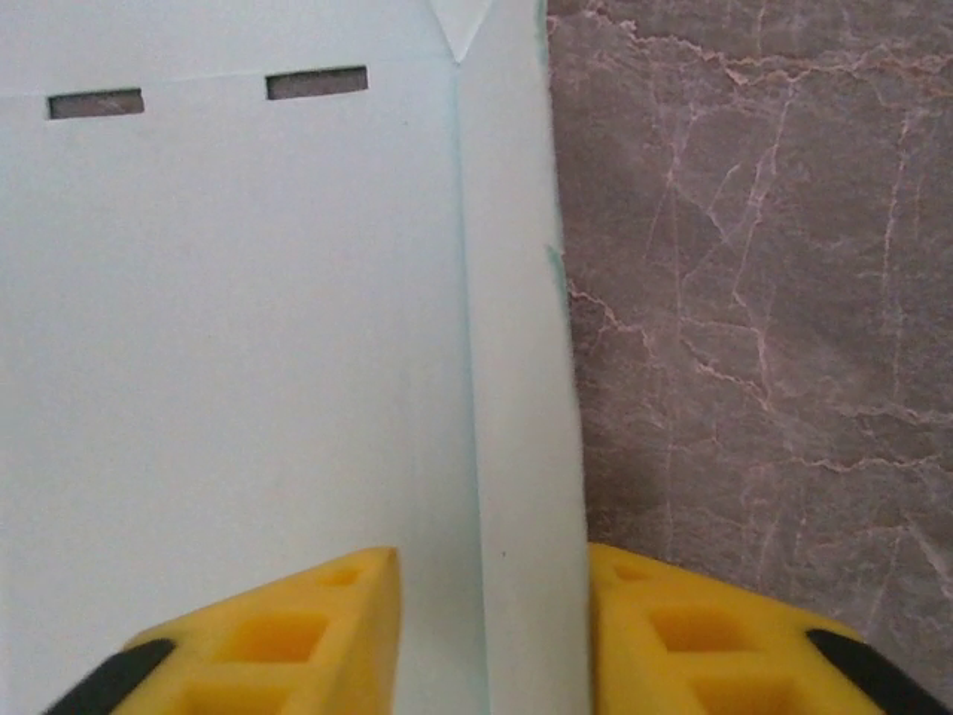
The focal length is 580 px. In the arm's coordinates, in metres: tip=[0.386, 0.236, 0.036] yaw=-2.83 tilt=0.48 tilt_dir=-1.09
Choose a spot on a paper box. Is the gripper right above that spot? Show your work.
Paper box: pixel (286, 346)
Going straight down, the gripper lands at: (490, 547)
Error right in the image ~ -0.040 m
Error up in the image ~ 0.036 m
Image right, in the arm's axes = (cos(yaw), sin(yaw)) = (cos(-2.83), sin(-2.83)) = (-0.952, -0.307)
Image up, in the arm's axes = (-sin(yaw), cos(yaw)) = (0.307, -0.952)
Move = error right * image right + error up * image up = -0.040 * (-0.952, -0.307) + 0.036 * (0.307, -0.952) = (0.049, -0.022) m
Goal = tip + move = (0.386, 0.236) + (0.049, -0.022) = (0.435, 0.214) m
Length of the move = sqrt(0.049**2 + (-0.022)**2) = 0.054 m
Lined up (within 0.02 m)? 0.054 >= 0.02, so no
